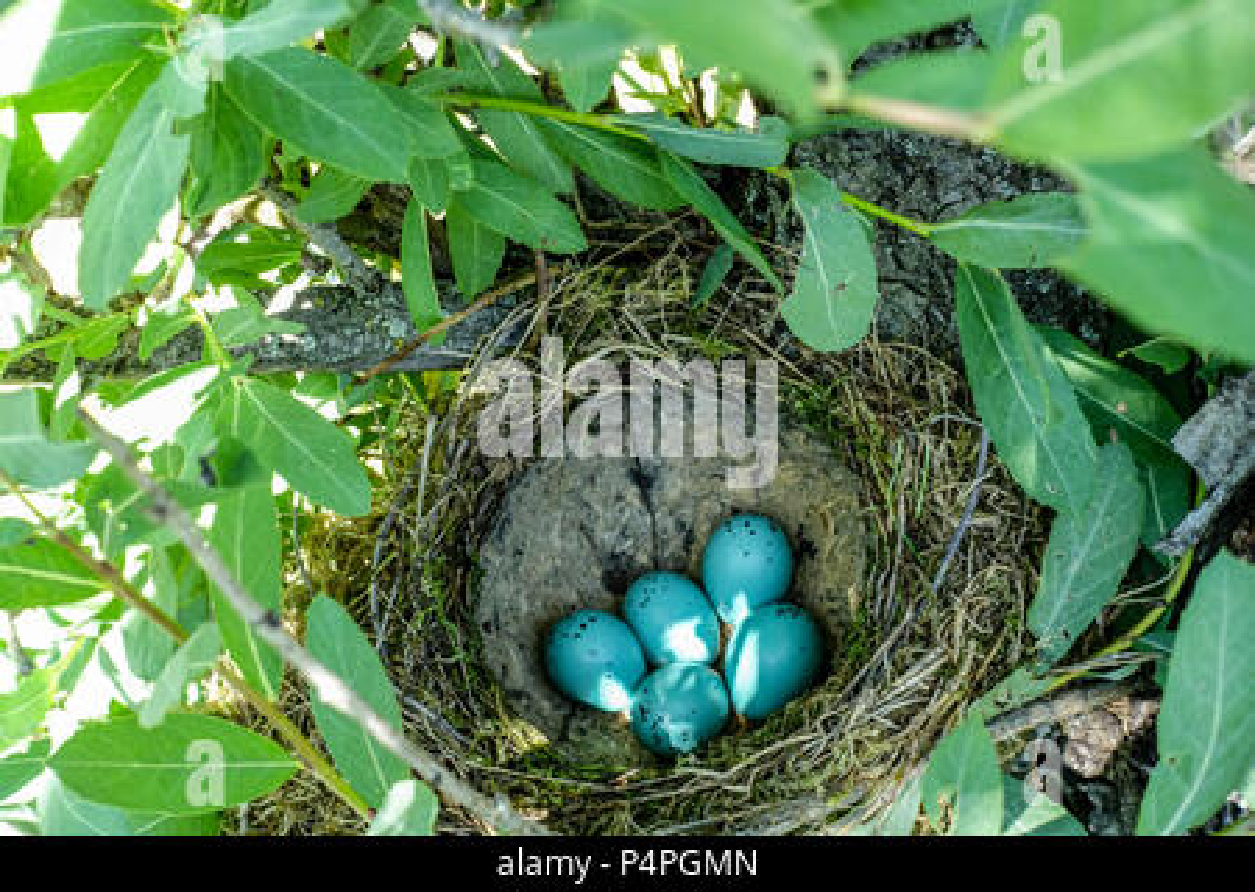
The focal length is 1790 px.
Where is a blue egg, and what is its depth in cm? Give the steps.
Location: (771, 659)
Opposite edges: (740, 712), (801, 609)
Size in the image = √((801 − 740)² + (712 − 609)²) = 120 px
Actual size ≈ 2.7 cm
Distance = focal length × actual size / size in the image = 1790 × 2.7 / 120 = 40.3 cm
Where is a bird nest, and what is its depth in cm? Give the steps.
Location: (877, 597)
Opposite edges: (319, 586), (1038, 553)
Size in the image = √((1038 − 319)² + (586 − 553)²) = 720 px
Actual size ≈ 15.6 cm
Distance = focal length × actual size / size in the image = 1790 × 15.6 / 720 = 38.8 cm
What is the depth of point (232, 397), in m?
0.31
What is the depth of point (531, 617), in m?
0.42
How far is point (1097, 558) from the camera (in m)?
0.34
